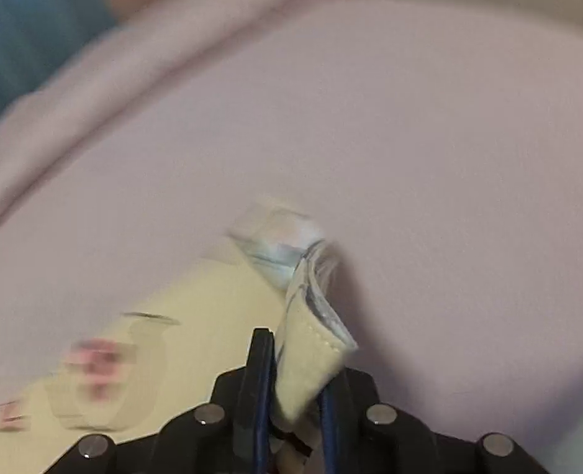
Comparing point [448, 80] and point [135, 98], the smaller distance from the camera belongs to point [448, 80].
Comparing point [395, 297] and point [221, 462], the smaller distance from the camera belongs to point [221, 462].
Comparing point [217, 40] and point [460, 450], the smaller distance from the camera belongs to point [460, 450].
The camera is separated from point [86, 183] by 42.1 cm.
